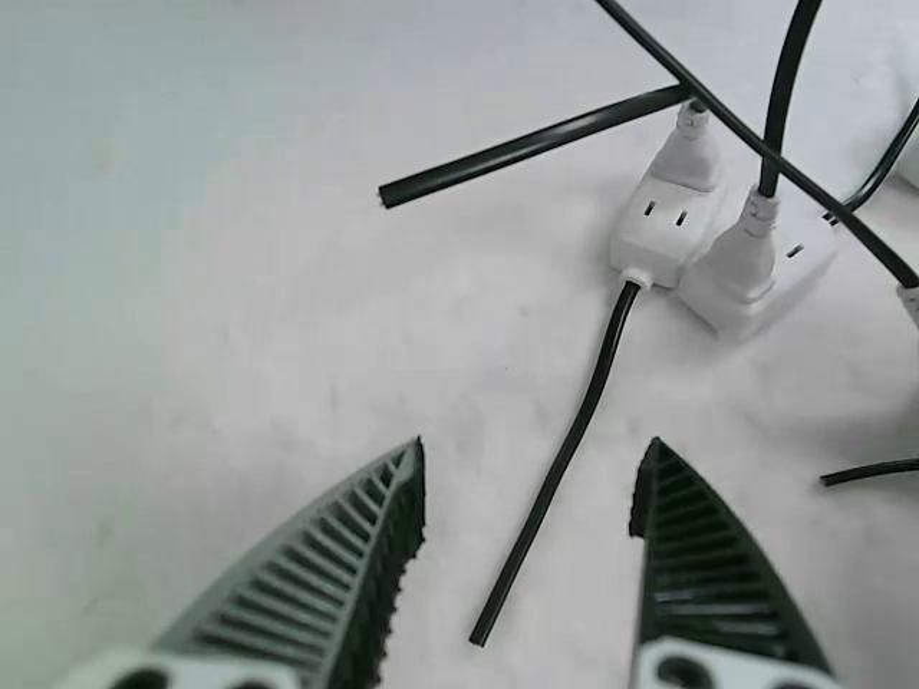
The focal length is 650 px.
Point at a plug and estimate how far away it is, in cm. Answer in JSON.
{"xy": [665, 221], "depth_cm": 24.3}
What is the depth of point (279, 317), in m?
0.267
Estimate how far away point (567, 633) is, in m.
0.193
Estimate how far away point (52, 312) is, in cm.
28.4
